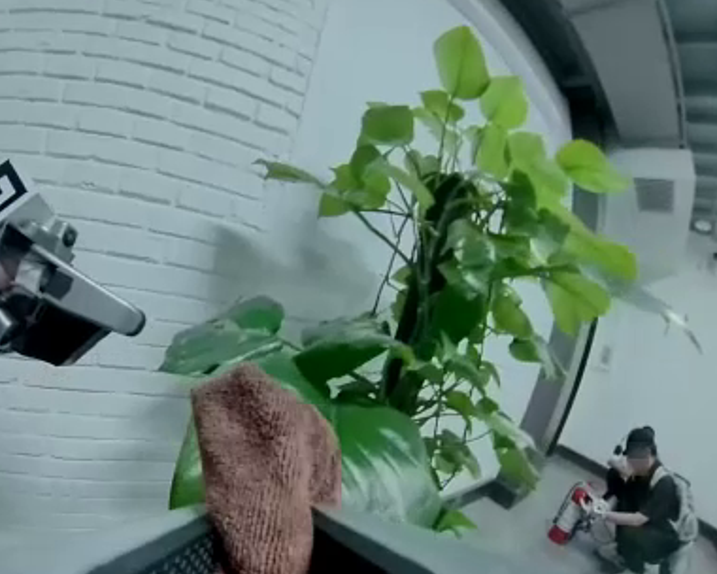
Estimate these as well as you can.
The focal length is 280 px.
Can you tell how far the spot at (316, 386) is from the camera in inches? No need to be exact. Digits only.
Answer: 11
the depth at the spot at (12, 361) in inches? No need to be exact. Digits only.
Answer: 12
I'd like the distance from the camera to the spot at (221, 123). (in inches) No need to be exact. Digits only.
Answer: 24
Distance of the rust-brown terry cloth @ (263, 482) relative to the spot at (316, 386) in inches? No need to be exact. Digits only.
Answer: 9
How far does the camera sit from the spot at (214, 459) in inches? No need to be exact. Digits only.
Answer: 3
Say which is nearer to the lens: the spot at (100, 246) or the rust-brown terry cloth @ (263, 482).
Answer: rust-brown terry cloth @ (263, 482)
